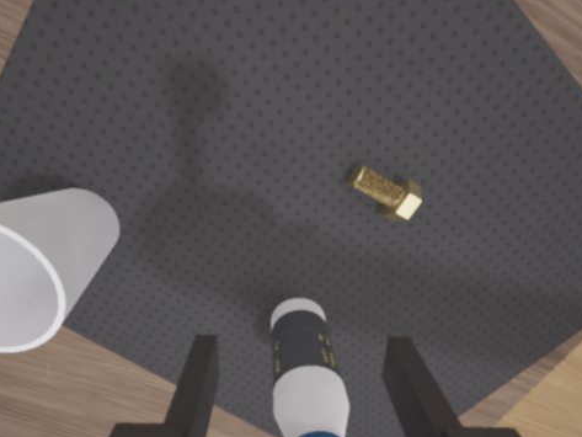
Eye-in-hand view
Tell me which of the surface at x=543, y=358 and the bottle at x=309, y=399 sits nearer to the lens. the bottle at x=309, y=399
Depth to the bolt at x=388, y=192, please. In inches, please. 8 in
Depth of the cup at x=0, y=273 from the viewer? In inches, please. 7 in
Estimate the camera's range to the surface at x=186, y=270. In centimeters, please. 23 cm
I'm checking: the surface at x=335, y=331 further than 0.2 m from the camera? yes
